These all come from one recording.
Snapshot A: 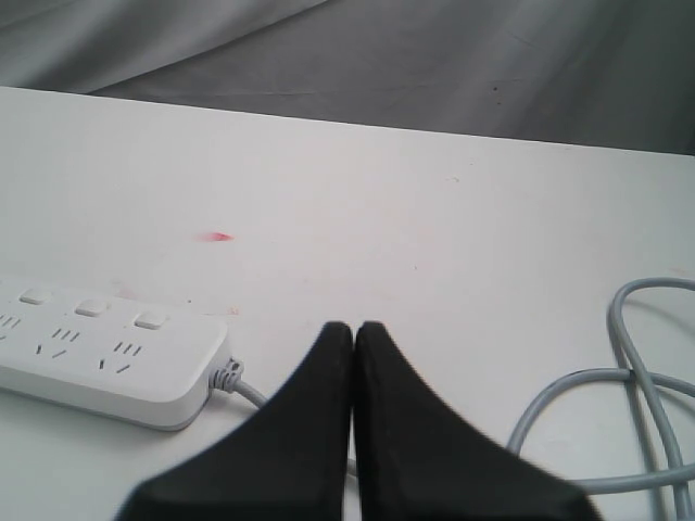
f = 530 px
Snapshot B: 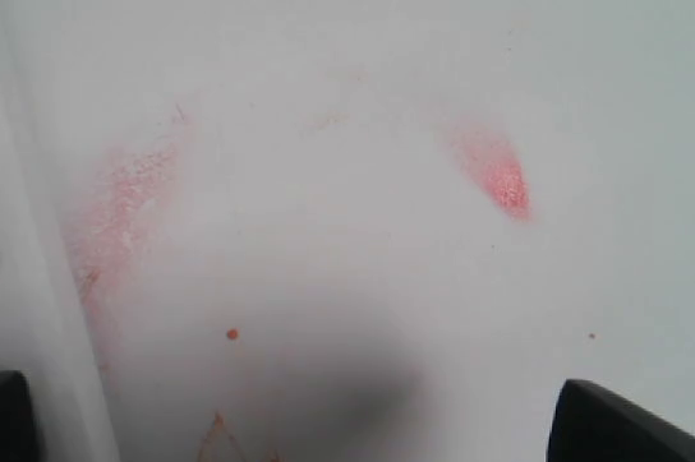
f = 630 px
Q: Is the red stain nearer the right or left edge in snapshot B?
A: right
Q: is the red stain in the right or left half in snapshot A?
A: left
